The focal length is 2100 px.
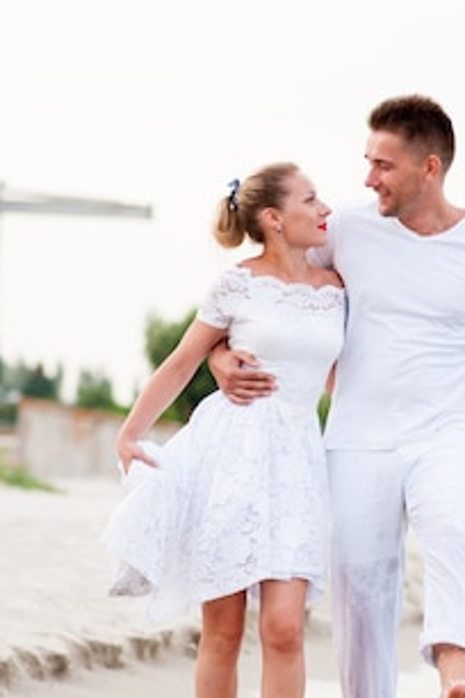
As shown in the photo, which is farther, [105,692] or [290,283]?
[105,692]

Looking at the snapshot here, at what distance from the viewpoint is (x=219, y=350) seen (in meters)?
5.43

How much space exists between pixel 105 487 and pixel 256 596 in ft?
76.9

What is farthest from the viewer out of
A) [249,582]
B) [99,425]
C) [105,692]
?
[99,425]

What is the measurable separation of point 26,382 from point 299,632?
72.9 metres

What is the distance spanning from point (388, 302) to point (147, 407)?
2.23 feet

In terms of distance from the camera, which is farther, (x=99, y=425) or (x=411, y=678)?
(x=99, y=425)

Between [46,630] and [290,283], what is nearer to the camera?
[290,283]

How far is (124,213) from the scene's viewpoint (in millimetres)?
33405

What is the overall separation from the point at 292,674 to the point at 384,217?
117 centimetres

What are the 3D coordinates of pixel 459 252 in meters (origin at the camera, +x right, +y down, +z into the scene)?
(0.57, -0.24, 5.24)

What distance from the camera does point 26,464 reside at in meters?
33.6

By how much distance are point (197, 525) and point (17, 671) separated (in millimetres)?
1543

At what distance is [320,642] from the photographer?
10.9m

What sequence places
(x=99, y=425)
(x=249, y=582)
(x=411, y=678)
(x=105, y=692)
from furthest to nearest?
(x=99, y=425)
(x=411, y=678)
(x=105, y=692)
(x=249, y=582)

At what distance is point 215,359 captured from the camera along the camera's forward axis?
5.40m

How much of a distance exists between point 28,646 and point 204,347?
1.93 m

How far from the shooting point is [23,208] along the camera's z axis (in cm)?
3332

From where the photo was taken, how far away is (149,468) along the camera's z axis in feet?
17.7

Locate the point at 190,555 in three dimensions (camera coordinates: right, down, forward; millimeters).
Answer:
(-108, 528, 5371)

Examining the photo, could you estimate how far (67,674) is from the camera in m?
7.21

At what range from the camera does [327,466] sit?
5.34 m

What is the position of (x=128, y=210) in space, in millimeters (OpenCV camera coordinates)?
(-1642, -2186, 33370)
